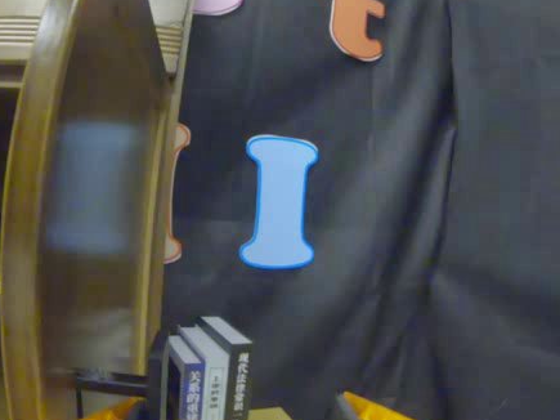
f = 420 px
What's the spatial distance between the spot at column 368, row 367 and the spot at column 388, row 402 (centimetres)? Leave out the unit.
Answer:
16.9
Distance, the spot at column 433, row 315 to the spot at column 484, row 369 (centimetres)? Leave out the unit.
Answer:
21.5
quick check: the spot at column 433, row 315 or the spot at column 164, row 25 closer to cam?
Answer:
spot at column 164, row 25
